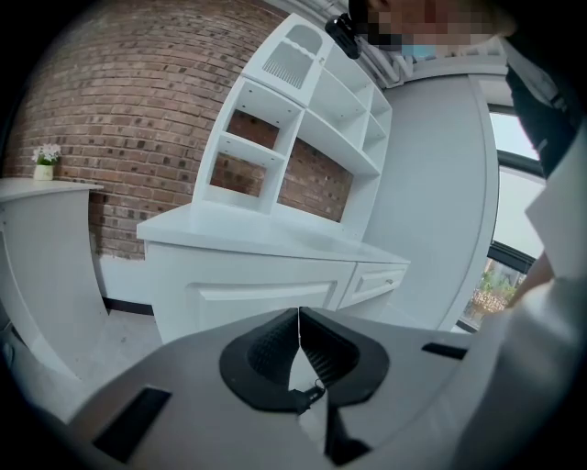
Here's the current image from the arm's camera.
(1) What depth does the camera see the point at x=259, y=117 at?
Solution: around 54.9 centimetres
